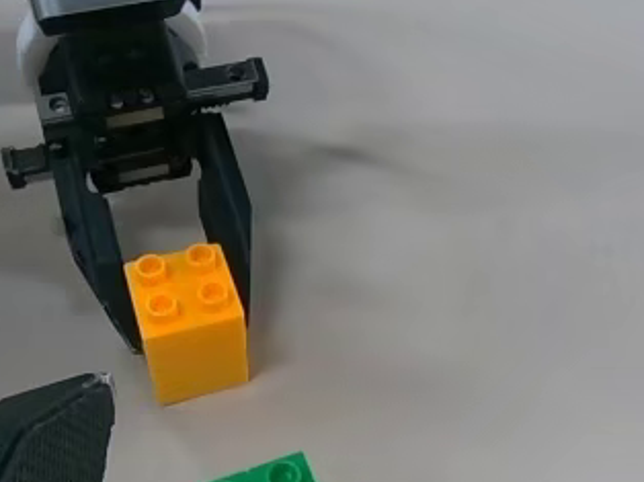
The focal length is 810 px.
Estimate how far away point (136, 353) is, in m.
0.262
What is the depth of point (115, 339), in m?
0.273
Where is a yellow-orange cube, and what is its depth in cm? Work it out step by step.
Pixel: (185, 294)
Edges: (175, 252), (208, 392)
Span in pixels = √((208 − 175)² + (392 − 252)²) = 144 px
True span ≈ 4.4 cm
Distance = focal length × true span ÷ span in pixels = 810 × 4.4 ÷ 144 = 24.8 cm
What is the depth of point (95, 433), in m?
0.093
